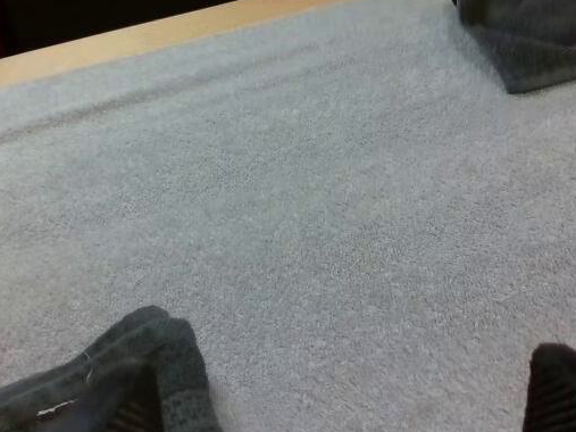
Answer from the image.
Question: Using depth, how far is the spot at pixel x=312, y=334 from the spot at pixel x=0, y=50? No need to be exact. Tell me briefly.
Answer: Looks like 1.00 m.

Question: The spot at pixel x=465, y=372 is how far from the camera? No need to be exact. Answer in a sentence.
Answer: That's 0.35 m.

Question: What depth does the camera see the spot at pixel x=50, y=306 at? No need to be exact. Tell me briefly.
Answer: About 0.42 m from the camera.

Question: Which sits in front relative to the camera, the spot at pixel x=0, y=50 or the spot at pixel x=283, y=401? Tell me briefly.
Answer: the spot at pixel x=283, y=401

